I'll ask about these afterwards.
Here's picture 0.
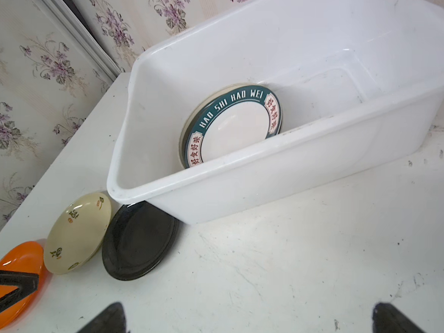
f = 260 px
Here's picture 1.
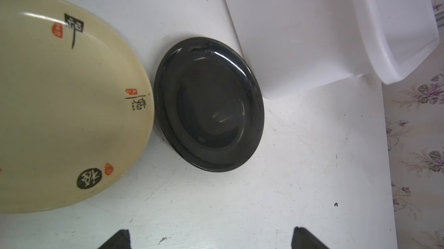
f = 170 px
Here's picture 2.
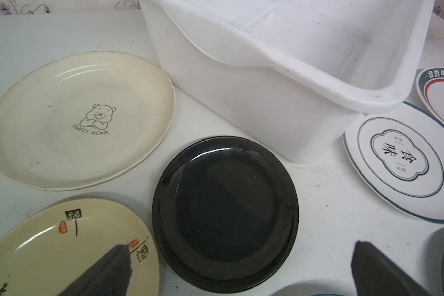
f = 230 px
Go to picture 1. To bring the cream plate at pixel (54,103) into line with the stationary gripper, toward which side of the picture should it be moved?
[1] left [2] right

[2] right

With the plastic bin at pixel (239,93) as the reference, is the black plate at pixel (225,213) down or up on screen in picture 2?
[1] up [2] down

[2] down

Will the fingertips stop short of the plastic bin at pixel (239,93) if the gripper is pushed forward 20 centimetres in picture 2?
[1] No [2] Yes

[1] No

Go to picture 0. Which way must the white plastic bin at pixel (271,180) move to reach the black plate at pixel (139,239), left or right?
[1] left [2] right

[1] left

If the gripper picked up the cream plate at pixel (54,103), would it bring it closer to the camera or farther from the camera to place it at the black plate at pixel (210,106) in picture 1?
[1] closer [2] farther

[2] farther

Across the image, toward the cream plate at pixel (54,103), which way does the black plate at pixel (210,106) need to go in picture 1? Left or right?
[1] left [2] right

[1] left

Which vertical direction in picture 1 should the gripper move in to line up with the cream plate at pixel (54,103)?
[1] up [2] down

[1] up

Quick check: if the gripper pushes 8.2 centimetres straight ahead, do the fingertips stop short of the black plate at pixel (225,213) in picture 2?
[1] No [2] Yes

[2] Yes

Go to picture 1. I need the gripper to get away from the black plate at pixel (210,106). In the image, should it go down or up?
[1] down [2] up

[1] down

